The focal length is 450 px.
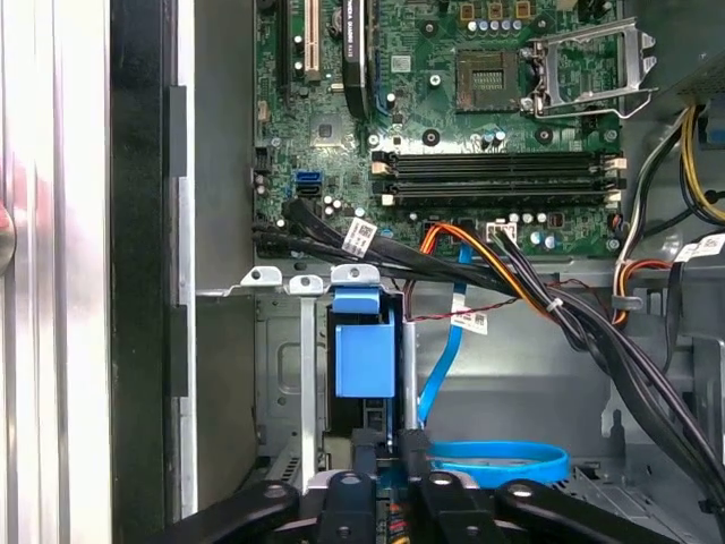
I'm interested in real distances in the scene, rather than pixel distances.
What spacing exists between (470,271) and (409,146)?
0.105m

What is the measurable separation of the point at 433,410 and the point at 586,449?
0.111m

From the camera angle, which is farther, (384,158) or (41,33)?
(41,33)

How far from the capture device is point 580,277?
0.304 m

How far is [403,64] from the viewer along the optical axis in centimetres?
30.7

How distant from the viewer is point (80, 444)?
1.098ft

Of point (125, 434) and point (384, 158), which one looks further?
point (384, 158)

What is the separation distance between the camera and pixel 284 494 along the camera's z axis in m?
0.104

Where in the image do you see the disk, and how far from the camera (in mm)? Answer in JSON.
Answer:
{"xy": [365, 357], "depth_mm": 163}

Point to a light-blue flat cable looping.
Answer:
(499, 458)

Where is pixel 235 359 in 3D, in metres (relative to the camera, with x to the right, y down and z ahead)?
(-0.076, 0.051, 0.274)

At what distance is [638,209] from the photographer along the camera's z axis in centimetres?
29.2

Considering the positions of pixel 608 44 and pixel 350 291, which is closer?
pixel 350 291

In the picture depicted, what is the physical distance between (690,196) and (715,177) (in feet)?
0.176

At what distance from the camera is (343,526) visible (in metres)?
0.089

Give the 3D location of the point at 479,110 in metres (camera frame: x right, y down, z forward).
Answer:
(0.081, -0.112, 0.301)

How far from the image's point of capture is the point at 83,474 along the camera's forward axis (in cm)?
33.4

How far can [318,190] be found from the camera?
0.985 feet

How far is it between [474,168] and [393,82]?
82mm
